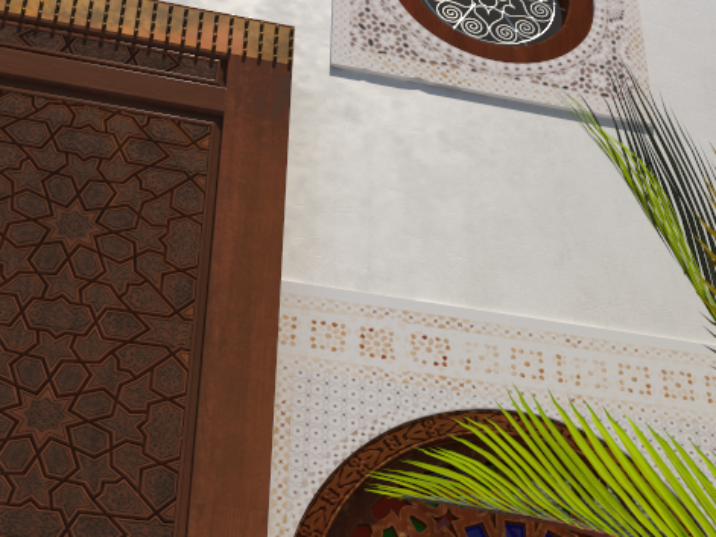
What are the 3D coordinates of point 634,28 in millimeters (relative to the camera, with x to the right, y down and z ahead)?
(500, -430, 2448)

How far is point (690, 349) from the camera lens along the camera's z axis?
80.3 inches

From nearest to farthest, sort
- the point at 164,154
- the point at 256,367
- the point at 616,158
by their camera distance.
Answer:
the point at 616,158 → the point at 256,367 → the point at 164,154

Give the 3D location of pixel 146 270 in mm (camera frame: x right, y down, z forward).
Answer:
(-285, 4, 1822)

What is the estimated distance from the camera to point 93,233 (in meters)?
1.84

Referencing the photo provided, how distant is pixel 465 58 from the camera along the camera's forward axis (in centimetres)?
230

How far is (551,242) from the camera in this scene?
2111 millimetres

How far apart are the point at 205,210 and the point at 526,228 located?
1.72ft

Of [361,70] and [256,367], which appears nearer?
[256,367]

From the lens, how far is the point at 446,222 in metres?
2.08

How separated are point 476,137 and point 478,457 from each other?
0.59 metres

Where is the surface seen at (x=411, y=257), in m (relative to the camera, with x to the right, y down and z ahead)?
(0.08, -0.01, 2.03)

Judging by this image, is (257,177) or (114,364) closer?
(114,364)

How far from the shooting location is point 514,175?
2.18 metres

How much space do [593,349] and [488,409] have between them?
0.70 feet

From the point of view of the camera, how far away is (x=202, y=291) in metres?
1.83

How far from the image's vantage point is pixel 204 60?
2.07 metres

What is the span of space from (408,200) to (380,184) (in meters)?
0.05

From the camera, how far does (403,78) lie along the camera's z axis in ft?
7.35

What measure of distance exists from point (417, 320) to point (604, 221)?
1.33ft

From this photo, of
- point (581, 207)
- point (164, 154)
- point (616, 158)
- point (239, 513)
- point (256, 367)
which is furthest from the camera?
point (581, 207)

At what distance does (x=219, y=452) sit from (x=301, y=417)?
6.6 inches

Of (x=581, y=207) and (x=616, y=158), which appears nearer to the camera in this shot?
(x=616, y=158)
